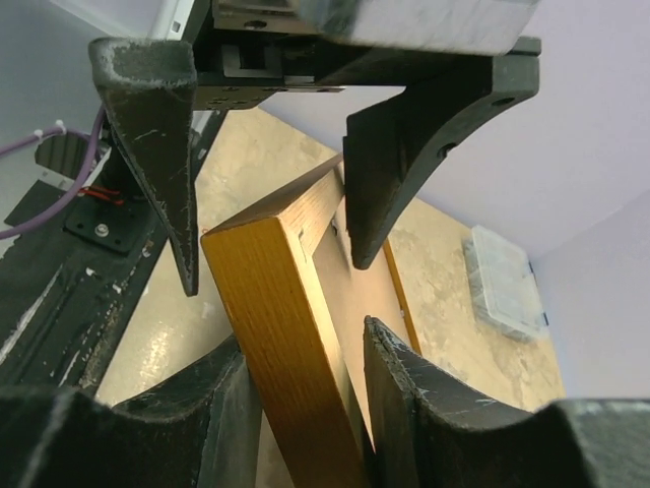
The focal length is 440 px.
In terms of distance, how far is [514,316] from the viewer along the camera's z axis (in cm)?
73.9

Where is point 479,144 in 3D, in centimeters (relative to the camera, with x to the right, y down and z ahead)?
(27.2, -17.4, 77.7)

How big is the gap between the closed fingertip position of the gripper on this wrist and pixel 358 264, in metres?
0.077

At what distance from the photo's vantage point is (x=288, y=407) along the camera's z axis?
11.1cm

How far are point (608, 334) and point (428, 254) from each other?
33.8 centimetres

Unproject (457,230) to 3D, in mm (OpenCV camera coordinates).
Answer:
(260, -27, 868)

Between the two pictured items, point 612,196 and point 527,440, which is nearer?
point 527,440

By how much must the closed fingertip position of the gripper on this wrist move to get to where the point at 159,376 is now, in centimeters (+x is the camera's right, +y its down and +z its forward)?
(-15.8, 10.1, 27.6)

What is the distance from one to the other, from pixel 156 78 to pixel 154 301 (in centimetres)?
40.4

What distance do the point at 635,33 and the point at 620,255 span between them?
0.378m

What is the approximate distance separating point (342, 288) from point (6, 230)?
0.345 m

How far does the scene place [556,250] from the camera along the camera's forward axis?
93.2 cm

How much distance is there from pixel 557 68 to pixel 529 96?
633mm

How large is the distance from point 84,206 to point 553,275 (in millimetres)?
857

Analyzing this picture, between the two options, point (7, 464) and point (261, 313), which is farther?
point (261, 313)

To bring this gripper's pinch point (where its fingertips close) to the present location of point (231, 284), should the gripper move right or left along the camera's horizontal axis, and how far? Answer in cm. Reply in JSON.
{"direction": "left", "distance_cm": 1.9}

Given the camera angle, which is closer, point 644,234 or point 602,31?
point 602,31

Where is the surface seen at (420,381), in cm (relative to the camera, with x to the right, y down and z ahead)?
(1.9, 2.7, 8.7)

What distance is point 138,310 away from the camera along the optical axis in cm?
45.1

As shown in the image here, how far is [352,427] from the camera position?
0.110 meters

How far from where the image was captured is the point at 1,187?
44.6cm

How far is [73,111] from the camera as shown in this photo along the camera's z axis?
54.6 cm

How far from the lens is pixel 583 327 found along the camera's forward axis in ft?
2.620

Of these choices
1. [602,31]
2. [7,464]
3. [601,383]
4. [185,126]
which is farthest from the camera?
[601,383]

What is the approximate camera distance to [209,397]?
78mm

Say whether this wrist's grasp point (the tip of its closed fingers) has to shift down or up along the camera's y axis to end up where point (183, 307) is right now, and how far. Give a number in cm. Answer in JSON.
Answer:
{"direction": "down", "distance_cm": 4.1}

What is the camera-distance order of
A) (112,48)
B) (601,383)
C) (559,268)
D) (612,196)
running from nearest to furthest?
(112,48) < (601,383) < (612,196) < (559,268)
